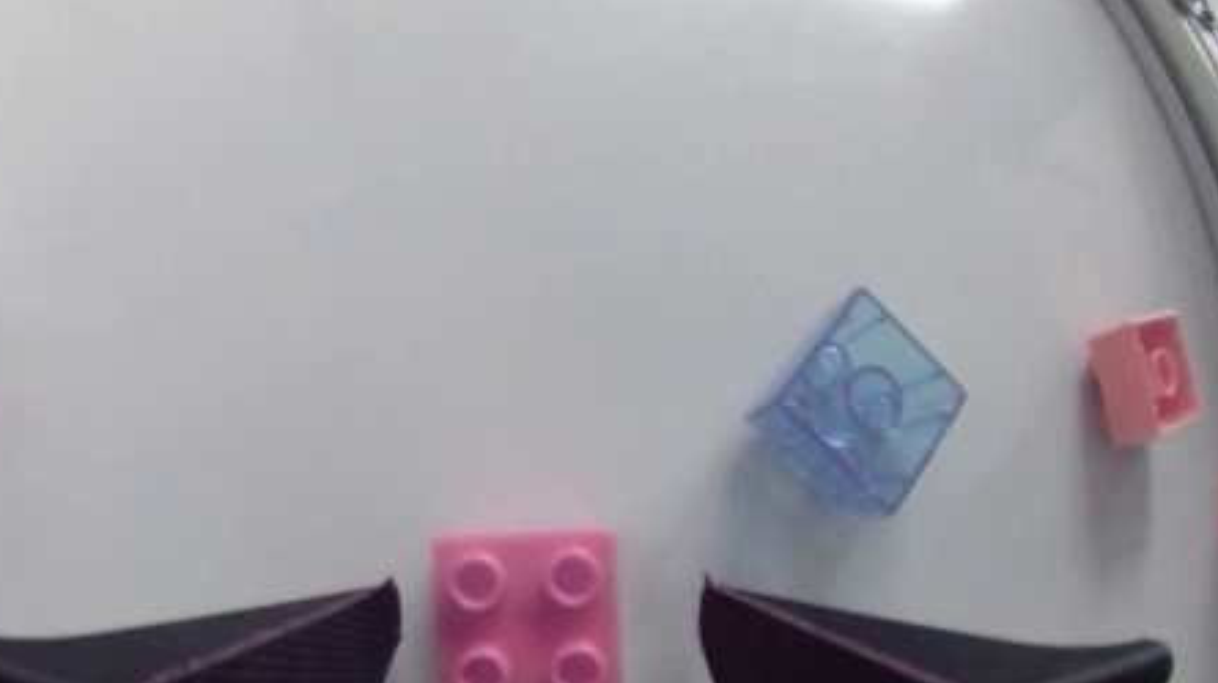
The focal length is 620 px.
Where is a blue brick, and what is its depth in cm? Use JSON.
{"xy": [857, 415], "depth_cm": 10.4}
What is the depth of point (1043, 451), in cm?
12.4
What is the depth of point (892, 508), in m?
0.10
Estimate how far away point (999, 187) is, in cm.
13.4
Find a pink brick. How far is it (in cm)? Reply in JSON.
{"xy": [522, 582], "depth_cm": 10.2}
